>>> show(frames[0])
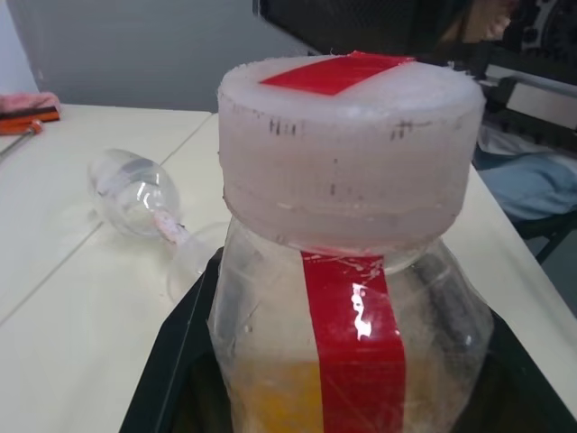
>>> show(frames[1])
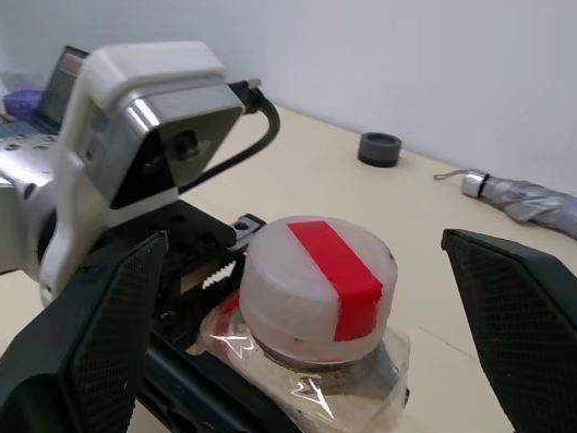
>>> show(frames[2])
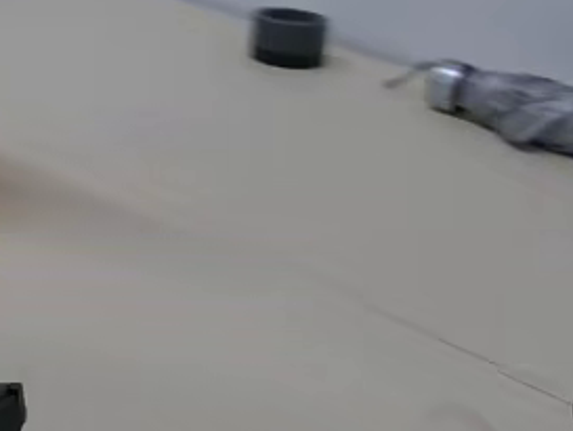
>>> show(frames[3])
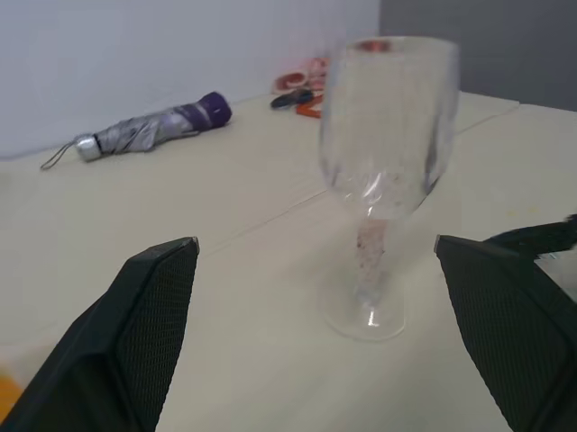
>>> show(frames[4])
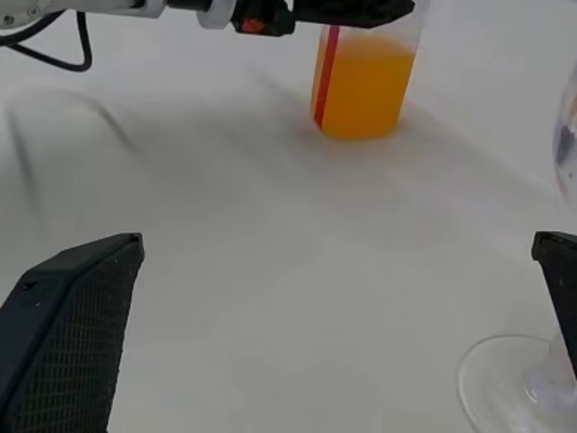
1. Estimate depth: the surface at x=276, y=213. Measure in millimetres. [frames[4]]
Around 316 mm
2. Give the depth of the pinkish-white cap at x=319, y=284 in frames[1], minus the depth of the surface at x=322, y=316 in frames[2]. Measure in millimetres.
-263 mm
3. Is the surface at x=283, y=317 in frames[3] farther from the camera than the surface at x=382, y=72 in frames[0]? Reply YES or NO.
YES
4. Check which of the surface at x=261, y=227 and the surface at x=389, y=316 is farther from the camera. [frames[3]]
The surface at x=261, y=227
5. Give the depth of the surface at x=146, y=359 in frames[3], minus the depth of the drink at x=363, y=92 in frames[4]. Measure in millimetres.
-303 mm
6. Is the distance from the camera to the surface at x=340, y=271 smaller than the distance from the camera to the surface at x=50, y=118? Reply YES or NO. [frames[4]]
YES
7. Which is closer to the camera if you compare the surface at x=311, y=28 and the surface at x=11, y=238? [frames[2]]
The surface at x=11, y=238
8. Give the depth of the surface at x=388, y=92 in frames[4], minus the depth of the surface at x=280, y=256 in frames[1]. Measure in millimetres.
273 mm
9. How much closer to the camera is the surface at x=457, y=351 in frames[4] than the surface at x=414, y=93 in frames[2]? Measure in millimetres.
445 mm
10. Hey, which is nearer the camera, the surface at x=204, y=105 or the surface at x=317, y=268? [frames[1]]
The surface at x=317, y=268
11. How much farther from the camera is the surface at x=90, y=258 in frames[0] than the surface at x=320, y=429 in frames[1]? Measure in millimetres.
202 mm
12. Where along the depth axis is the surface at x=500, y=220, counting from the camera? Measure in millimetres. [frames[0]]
Around 395 mm
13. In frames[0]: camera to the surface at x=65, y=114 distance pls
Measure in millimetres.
Around 648 mm
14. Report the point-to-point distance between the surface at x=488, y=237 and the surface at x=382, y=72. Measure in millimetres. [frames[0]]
Around 342 mm
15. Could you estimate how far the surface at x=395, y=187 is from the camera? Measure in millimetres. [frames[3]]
Around 182 mm
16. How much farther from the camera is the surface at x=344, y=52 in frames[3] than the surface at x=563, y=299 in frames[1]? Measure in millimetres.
100 mm
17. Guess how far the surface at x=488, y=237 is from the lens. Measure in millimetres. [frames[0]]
Around 350 mm
